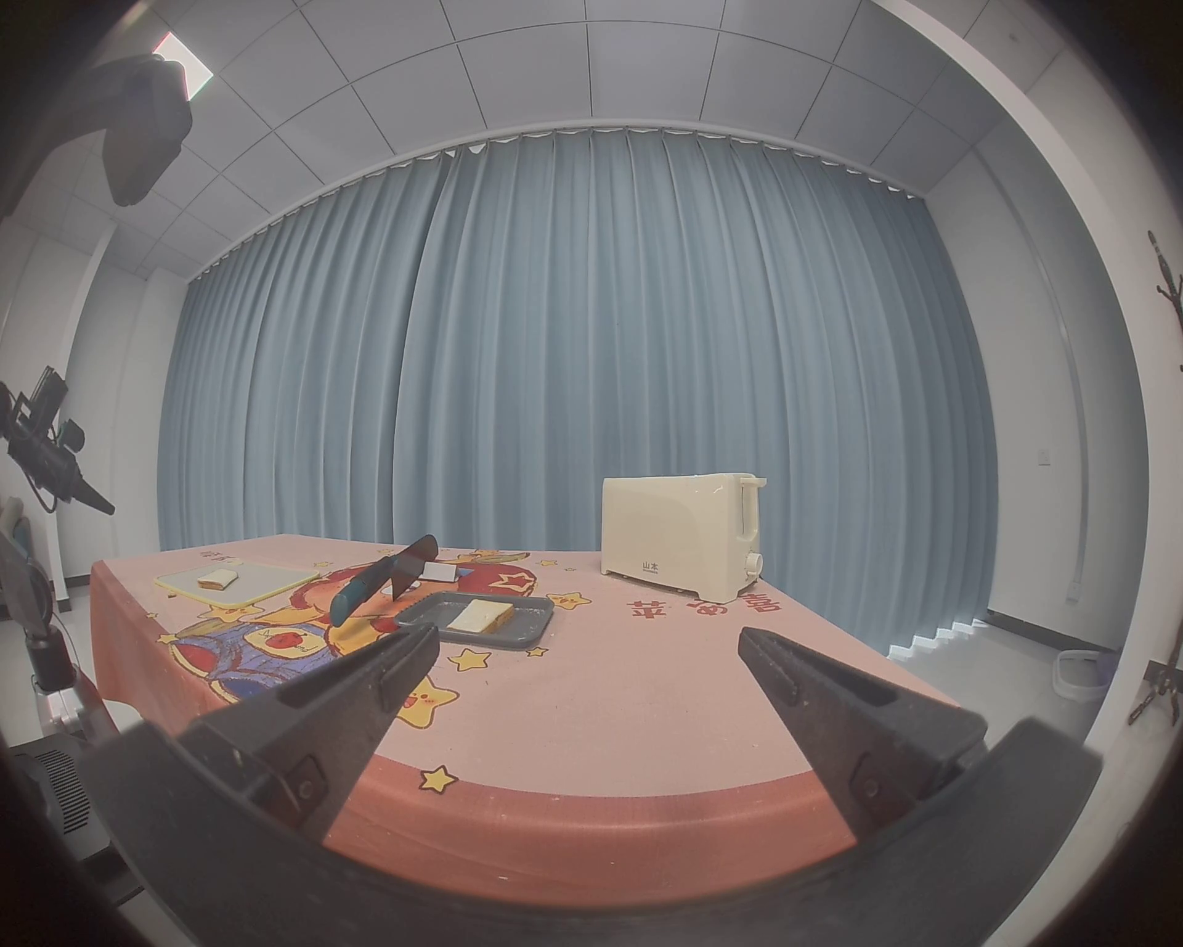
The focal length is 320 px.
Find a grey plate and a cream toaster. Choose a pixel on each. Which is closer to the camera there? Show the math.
Grey plate: at (524, 629), depth ≈ 29.9 cm
Cream toaster: at (687, 534), depth ≈ 39.7 cm
Comparison: 29.9 < 39.7
Closer: grey plate
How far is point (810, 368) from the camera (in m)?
1.157
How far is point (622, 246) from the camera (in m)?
1.224
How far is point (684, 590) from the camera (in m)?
0.406
